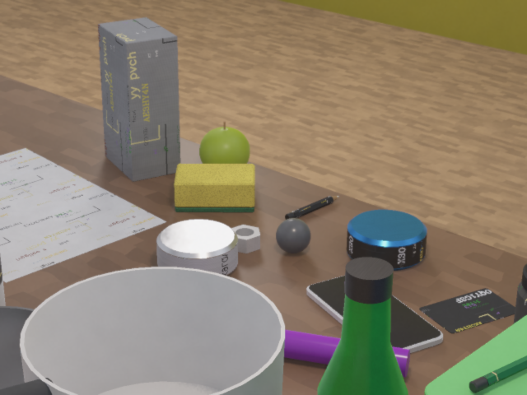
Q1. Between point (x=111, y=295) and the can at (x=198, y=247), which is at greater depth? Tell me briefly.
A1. The more distant is the can at (x=198, y=247).

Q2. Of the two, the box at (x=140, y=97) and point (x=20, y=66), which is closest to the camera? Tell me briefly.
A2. The closer one is the box at (x=140, y=97).

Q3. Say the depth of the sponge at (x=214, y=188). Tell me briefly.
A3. 1.29 meters.

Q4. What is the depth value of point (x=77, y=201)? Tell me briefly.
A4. Somewhere near 1.33 meters.

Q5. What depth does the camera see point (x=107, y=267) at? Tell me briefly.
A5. About 1.18 meters from the camera.

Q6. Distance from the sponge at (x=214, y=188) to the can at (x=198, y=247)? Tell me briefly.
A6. Roughly 0.15 meters in a straight line.

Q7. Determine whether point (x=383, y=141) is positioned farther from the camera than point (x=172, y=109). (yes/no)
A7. Yes

